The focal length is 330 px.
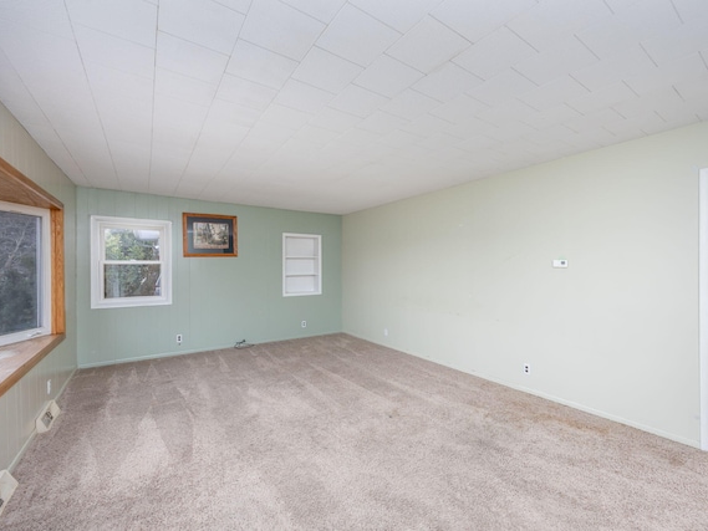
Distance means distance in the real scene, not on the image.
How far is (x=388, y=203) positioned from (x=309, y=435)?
3.90 m

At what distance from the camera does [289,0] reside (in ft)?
4.39

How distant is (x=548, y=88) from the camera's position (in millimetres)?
1964

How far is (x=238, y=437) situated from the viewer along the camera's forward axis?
8.96 ft

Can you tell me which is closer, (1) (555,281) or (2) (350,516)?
(2) (350,516)

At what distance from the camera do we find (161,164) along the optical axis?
3.61m

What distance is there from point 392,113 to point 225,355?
173 inches

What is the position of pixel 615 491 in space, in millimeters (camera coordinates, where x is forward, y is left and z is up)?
(1945, -1607, -1388)

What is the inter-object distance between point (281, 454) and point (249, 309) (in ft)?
12.1

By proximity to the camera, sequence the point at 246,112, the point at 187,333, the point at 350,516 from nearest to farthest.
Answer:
the point at 350,516 → the point at 246,112 → the point at 187,333

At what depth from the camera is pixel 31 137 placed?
9.23 feet

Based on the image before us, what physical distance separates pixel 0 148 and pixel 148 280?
3.20 metres

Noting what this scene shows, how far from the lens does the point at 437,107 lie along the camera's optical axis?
7.33 ft

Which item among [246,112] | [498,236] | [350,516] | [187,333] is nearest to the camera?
[350,516]

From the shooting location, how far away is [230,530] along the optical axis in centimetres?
176

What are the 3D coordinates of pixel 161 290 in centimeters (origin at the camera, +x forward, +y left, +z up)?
(521, 293, -38)

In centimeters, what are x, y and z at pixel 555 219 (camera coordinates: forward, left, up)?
(329, -208, 47)

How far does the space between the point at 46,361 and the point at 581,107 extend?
16.3ft

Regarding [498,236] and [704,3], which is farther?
[498,236]

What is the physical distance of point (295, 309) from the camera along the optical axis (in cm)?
634

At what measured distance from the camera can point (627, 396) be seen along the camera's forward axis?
277cm

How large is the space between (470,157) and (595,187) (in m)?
1.18

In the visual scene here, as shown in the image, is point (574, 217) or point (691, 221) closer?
point (691, 221)
